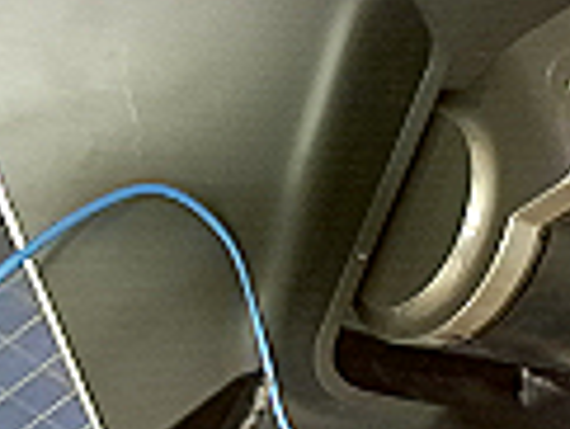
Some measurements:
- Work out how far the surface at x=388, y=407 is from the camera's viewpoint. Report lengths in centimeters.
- 23.3 centimeters.
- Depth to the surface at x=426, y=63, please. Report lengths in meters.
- 0.189 meters.
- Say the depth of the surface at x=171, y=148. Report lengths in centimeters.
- 20.3 centimeters.
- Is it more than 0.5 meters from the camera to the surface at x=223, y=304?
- No.
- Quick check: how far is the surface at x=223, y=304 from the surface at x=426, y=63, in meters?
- 0.152 meters.
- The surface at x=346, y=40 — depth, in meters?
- 0.216 meters.
